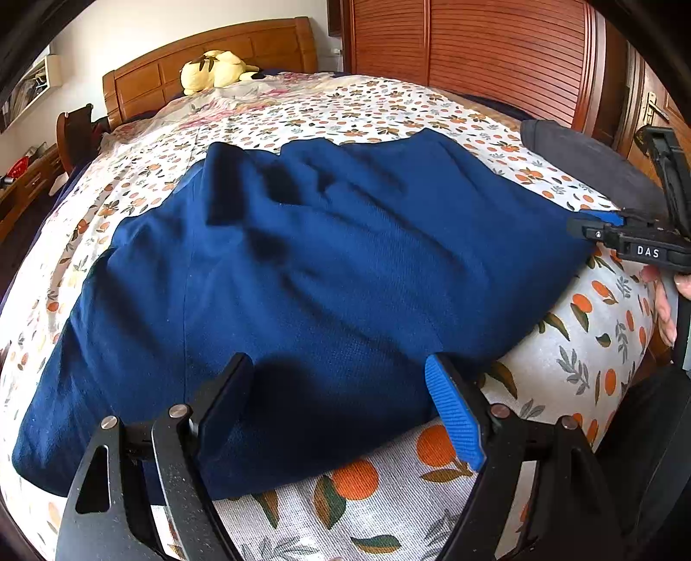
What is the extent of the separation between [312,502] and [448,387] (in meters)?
0.081

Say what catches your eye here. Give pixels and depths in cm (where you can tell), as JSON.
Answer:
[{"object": "navy garment", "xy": [302, 281], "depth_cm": 15.2}, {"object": "white sheet", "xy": [561, 367]}]

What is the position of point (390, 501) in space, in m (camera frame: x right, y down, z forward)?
(0.024, 0.096, 0.093)

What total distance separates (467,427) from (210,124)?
0.902 metres

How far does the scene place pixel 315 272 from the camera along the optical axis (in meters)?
0.158

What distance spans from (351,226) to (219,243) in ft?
0.328

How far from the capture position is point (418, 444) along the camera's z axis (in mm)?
111

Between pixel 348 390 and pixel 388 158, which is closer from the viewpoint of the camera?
pixel 348 390

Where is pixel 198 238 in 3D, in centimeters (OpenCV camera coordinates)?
(-11.7, -4.5, 20.0)

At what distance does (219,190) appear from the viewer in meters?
0.221

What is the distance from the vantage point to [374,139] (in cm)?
40.5

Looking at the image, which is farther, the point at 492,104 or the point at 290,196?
the point at 492,104

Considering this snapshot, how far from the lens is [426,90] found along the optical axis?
58.9cm

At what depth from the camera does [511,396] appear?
0.115 metres

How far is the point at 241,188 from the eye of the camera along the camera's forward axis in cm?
23.2

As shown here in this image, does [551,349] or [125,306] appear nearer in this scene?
[551,349]

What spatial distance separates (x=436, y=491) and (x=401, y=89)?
0.881m

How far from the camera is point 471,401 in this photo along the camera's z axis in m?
0.076
